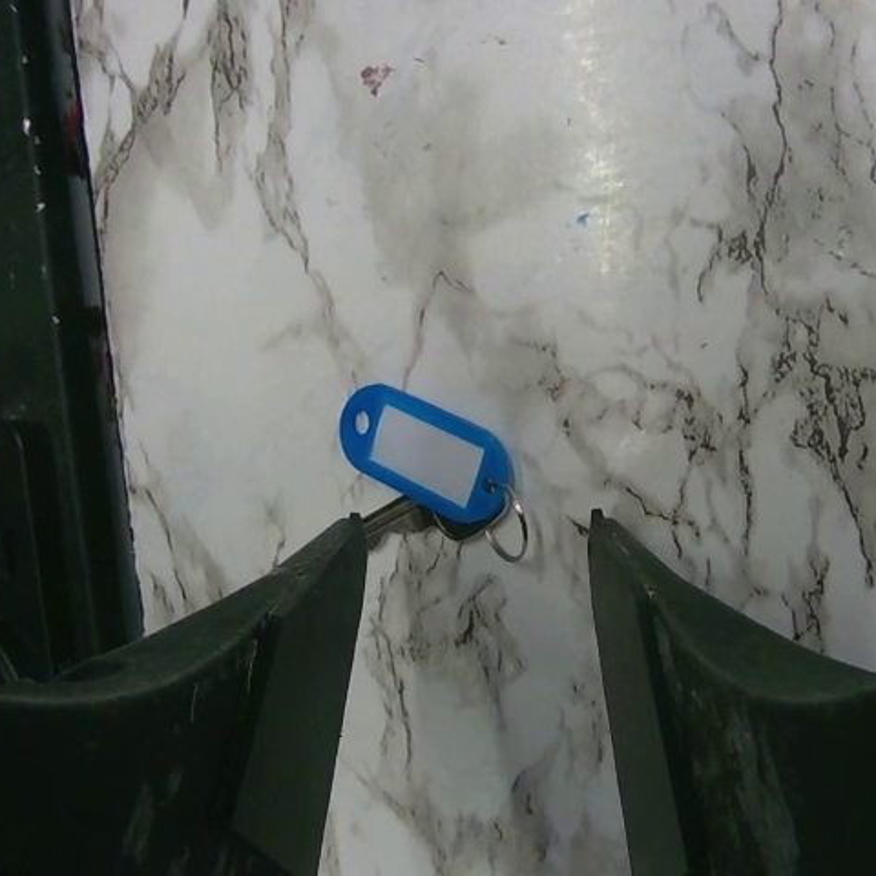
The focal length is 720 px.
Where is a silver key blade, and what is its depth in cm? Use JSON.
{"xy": [400, 515], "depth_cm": 17.6}
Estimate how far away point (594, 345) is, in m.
0.150
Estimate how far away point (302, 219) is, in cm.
18.2
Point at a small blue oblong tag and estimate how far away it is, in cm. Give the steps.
Location: (417, 448)
Edge pixels: (406, 496), (445, 411)
Size in the image = sqrt((445 - 406)**2 + (496 - 411)**2) = 94 px
Physical size ~ 2.2 cm
Distance from the camera = focal length * physical size / size in the image = 720 * 2.2 / 94 = 16.9 cm
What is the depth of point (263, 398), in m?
0.193
